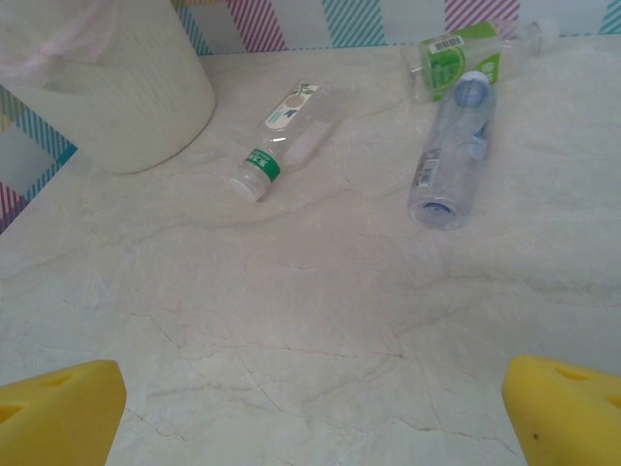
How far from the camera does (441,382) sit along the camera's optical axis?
282 mm

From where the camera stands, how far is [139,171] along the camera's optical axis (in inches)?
22.00

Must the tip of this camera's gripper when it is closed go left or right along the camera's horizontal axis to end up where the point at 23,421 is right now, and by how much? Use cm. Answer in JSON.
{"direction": "left", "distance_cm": 4.9}

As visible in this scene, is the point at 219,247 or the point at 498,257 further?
the point at 219,247

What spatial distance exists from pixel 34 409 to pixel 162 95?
0.496m

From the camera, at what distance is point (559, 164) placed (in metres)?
0.353

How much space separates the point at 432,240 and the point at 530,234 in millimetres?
80

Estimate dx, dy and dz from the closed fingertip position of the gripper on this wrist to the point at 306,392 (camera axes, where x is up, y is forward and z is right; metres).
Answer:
(-0.093, 0.215, -0.001)

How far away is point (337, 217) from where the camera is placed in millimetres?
399

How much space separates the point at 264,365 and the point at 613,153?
1.204ft

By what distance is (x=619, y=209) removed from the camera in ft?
1.026

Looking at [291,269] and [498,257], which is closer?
[498,257]

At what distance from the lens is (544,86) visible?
413 millimetres

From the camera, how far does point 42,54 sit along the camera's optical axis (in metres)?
0.398

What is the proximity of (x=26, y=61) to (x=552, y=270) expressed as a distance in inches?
21.51

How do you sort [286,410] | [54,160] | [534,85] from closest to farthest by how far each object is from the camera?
[286,410], [534,85], [54,160]

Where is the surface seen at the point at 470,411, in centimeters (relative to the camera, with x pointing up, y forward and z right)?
(-12.4, 26.6, 11.5)

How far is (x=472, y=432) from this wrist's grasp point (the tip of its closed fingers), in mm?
224

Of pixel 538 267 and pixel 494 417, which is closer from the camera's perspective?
pixel 494 417

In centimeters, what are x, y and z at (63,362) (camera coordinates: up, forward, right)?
(-13.7, 40.2, -25.8)

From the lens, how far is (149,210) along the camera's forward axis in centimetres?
50.3

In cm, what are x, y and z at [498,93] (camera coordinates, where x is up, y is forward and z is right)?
(15.9, 42.8, 21.8)

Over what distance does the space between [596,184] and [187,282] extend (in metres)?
0.403

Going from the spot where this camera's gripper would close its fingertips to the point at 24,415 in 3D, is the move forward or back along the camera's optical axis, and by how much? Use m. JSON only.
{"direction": "back", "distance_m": 0.028}

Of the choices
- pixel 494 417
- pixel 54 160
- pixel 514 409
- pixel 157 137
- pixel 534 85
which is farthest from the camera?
pixel 54 160

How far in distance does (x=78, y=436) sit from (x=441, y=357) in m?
0.267

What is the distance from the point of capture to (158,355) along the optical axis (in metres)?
0.371
